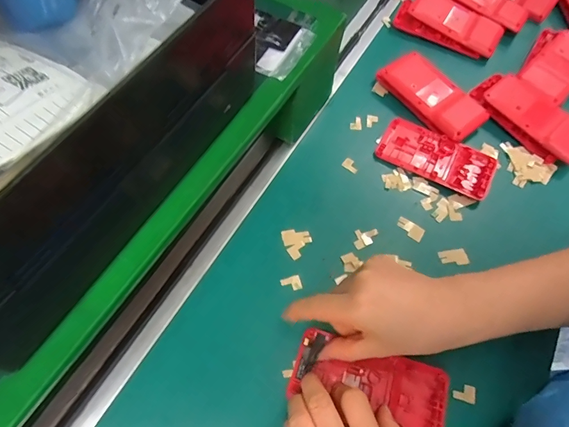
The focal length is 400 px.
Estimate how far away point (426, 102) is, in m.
0.45
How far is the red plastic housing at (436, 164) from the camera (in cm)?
43.6
